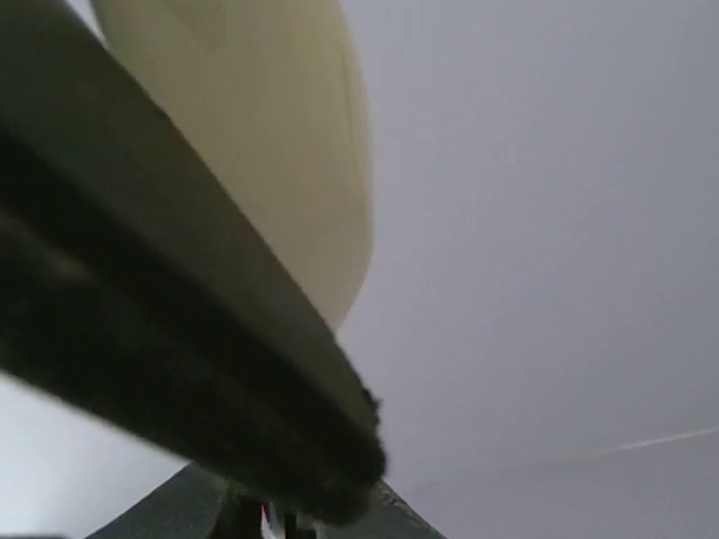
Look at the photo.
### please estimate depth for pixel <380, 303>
Depth: 64.1 cm.

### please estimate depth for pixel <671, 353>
Depth: 65.5 cm.

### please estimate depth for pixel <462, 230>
Depth: 61.0 cm.

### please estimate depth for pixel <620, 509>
Depth: 63.7 cm.

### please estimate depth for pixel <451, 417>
Depth: 69.3 cm.

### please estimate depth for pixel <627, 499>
Depth: 64.5 cm.

